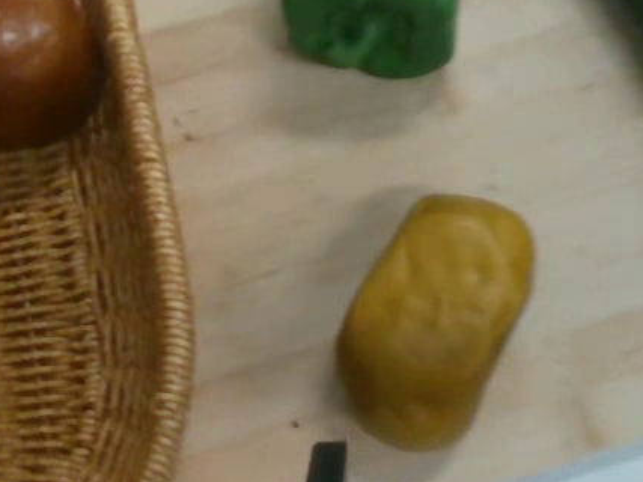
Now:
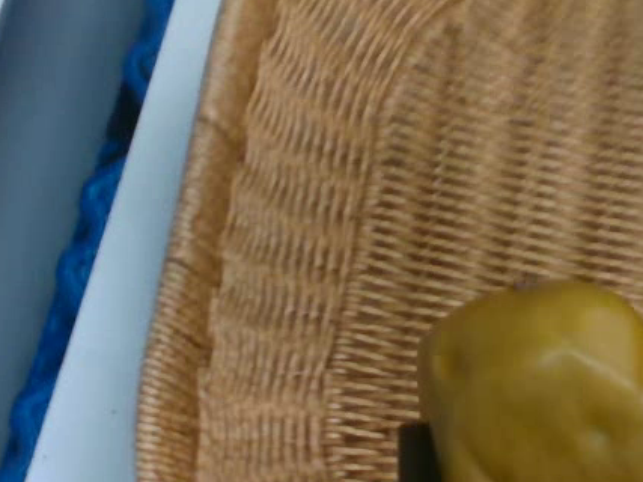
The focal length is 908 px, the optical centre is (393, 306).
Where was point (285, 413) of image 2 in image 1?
out of view
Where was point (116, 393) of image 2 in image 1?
out of view
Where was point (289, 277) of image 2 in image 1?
out of view
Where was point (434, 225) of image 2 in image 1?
out of view
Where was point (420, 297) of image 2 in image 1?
out of view
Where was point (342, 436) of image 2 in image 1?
out of view
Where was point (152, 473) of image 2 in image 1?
out of view
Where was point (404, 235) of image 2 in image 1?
out of view
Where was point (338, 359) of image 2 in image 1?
out of view
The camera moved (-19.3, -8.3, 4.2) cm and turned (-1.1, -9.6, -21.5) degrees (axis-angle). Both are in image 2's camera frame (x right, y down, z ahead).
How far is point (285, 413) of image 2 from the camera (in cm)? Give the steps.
Match in image 1: out of view, so can't triangulate
Estimated depth ≈ 33.0 cm
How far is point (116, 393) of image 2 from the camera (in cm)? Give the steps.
Match in image 1: out of view, so can't triangulate
Estimated depth ≈ 35.4 cm
